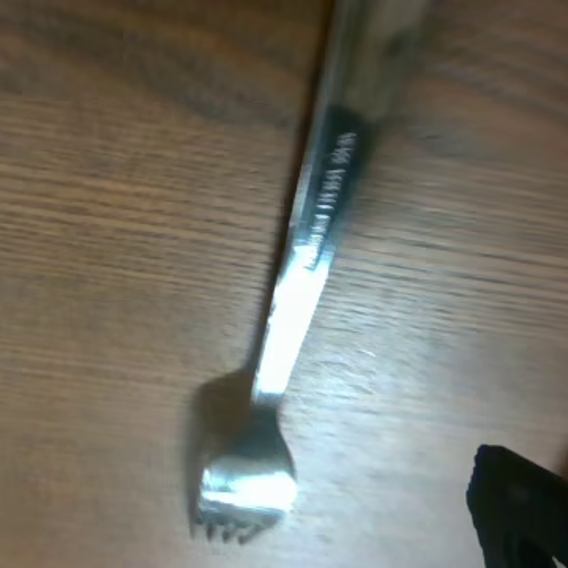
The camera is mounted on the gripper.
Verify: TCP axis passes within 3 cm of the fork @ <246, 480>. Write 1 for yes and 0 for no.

0

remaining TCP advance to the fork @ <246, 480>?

0.045 m.

